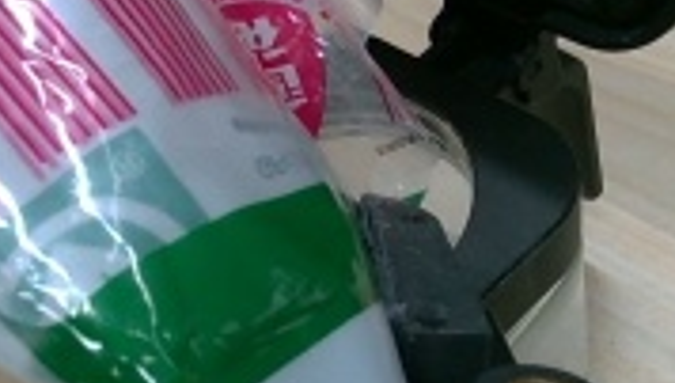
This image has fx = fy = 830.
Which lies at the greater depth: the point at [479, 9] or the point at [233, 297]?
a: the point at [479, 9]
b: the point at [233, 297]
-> a
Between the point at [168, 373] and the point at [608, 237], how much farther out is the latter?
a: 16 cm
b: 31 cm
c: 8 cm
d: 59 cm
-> a
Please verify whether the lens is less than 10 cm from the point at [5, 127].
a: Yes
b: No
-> a
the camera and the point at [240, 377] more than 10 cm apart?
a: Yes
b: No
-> b
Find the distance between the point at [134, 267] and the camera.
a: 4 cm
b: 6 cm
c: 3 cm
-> b
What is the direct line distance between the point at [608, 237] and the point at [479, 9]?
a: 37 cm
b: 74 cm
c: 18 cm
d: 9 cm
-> d
